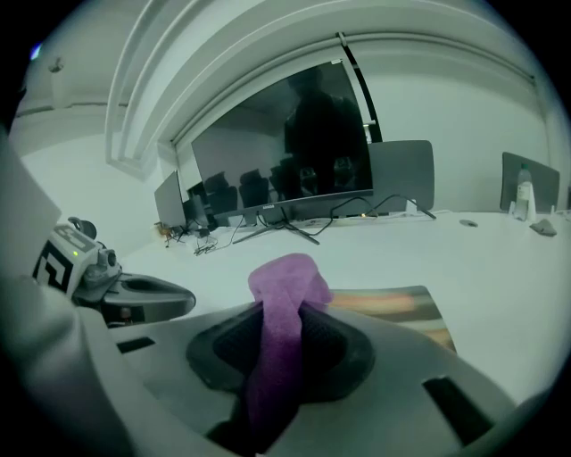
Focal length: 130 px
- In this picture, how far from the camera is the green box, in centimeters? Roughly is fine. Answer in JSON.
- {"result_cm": null}
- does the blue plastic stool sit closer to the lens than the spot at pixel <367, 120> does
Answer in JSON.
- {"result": null}
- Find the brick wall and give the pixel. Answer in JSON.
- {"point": null}
